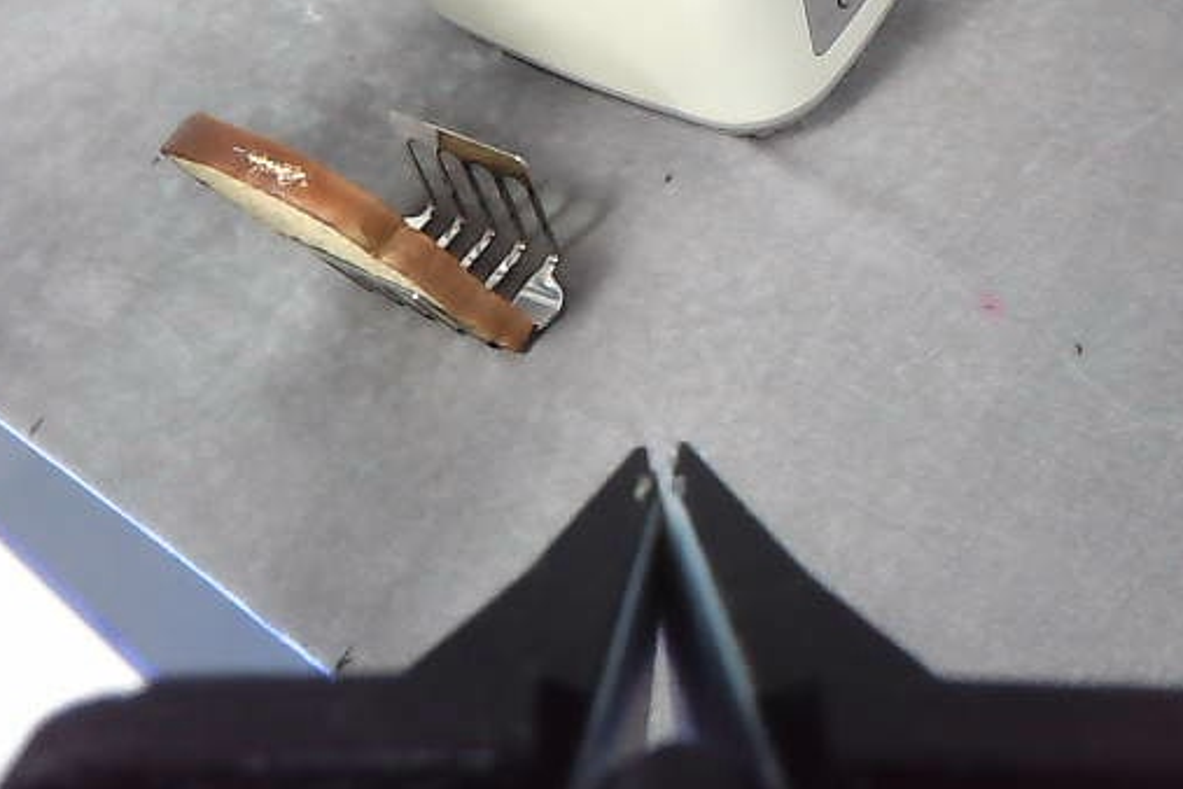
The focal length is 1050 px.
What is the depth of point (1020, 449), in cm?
39.1
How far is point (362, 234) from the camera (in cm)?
37.2
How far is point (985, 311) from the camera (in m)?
0.422
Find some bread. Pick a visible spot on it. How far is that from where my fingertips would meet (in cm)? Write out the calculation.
Where the fingertips would meet: at (671, 521), depth ≈ 12.3 cm
Bread: at (295, 192), depth ≈ 36.4 cm
Forward = object depth - fingertip depth = 36.4 - 12.3 = 24.1 cm
Right of the fingertips ≈ -12.8 cm
Down from the fingertips ≈ -5.6 cm
Total distance = sqrt(forward^2 + right^2 + down^2) = sqrt(24.1^2 + (-12.8)^2 + (-5.6)^2) = 27.9 cm
